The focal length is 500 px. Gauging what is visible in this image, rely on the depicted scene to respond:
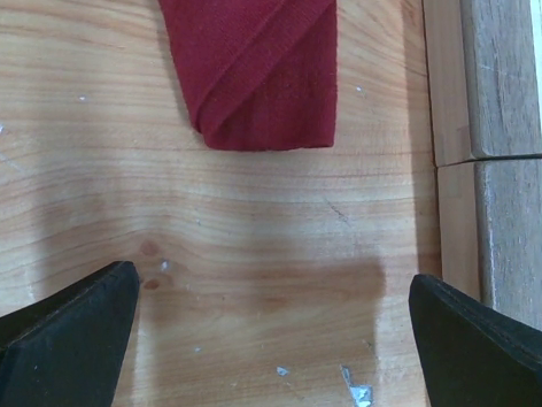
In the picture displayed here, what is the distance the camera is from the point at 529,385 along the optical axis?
7.7 centimetres

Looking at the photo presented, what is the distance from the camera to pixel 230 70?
140mm

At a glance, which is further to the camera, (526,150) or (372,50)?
(372,50)

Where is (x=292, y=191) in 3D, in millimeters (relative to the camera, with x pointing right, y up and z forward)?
(7, 4, 162)

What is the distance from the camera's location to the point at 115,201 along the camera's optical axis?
0.153 meters

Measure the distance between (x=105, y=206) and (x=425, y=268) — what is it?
0.353 feet

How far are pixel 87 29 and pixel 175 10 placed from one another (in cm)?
3.1

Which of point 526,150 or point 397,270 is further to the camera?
point 397,270

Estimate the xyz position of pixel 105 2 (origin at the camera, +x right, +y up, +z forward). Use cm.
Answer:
(-5.1, 6.1, 15.3)

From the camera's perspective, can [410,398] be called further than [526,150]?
Yes

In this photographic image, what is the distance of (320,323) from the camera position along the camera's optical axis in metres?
0.163

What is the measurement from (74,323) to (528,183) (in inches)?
5.09

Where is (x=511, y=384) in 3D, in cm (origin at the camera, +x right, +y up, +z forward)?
(4.2, -3.1, 8.4)

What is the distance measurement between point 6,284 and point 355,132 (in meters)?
0.119

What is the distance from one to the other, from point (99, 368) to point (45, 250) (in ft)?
0.156

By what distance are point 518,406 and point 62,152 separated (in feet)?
0.442

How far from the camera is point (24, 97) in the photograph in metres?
0.149

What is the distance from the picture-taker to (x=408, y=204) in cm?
16.9

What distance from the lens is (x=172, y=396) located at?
154 millimetres

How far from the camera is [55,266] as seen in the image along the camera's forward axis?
0.489 feet

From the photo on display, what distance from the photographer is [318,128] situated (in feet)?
0.514
